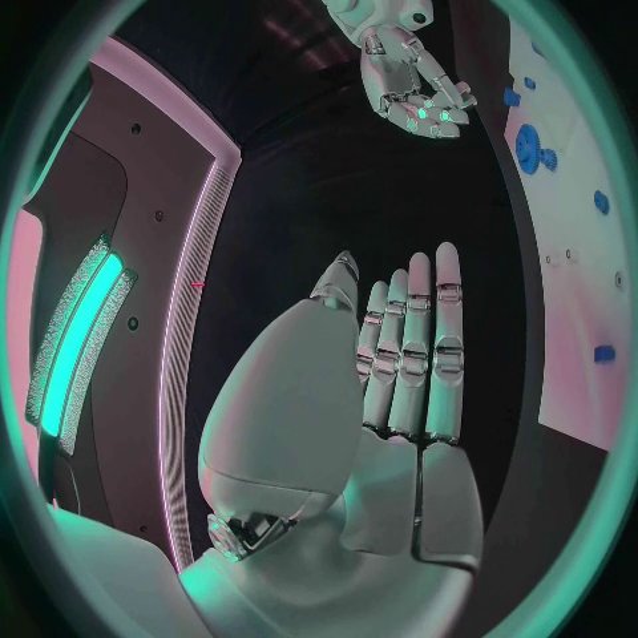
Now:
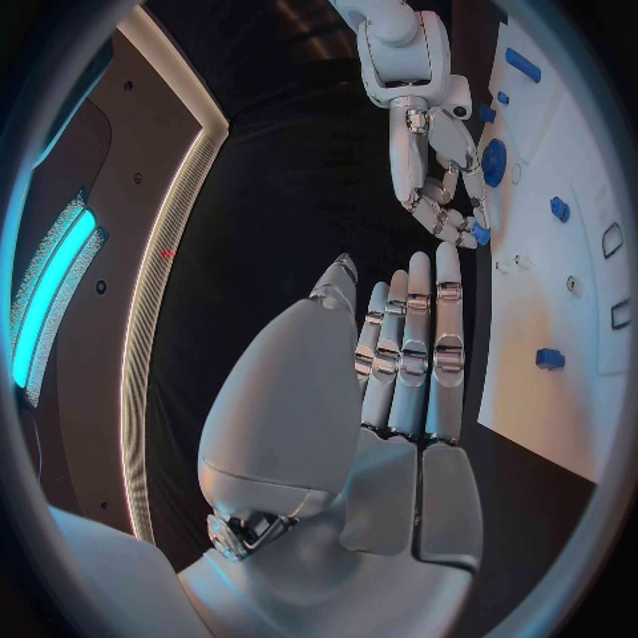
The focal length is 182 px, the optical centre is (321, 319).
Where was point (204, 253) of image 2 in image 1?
[232, 279]
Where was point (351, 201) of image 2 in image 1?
[375, 206]
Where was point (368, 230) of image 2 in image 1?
[396, 233]
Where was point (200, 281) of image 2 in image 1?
[230, 307]
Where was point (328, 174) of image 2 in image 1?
[348, 183]
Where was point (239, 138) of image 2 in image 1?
[253, 163]
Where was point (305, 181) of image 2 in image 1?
[325, 194]
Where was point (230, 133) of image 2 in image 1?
[243, 159]
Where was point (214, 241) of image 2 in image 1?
[241, 266]
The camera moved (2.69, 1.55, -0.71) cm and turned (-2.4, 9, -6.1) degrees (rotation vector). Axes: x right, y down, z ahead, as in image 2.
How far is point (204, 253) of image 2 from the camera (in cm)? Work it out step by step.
In image 1: (232, 279)
Lens distortion: too large to triangulate
Depth by eye ~ 88.9 cm
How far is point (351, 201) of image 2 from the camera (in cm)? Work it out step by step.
In image 1: (375, 206)
Lens distortion: too large to triangulate
Depth by eye ~ 66.0 cm
